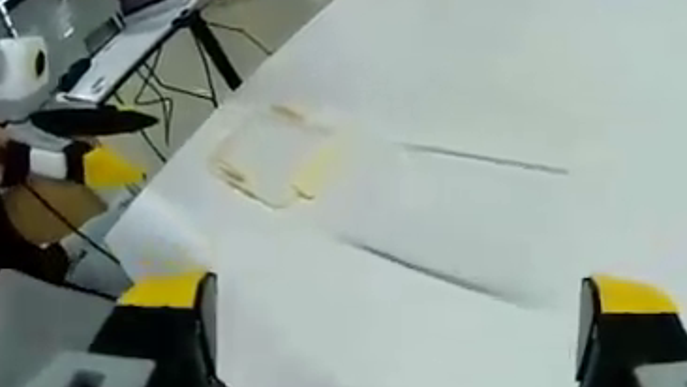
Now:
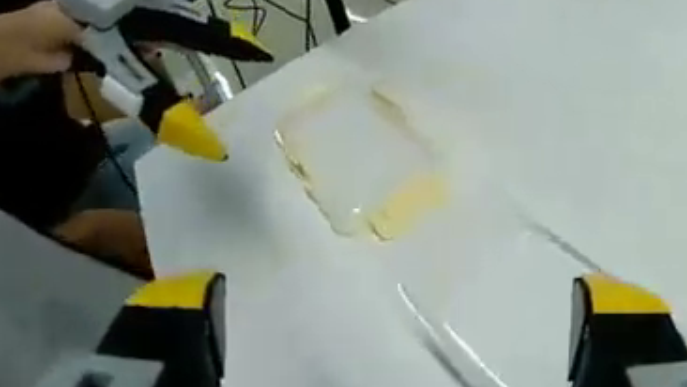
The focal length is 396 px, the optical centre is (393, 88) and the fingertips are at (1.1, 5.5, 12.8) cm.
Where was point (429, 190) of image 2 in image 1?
[337, 156]
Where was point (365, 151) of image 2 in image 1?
[279, 150]
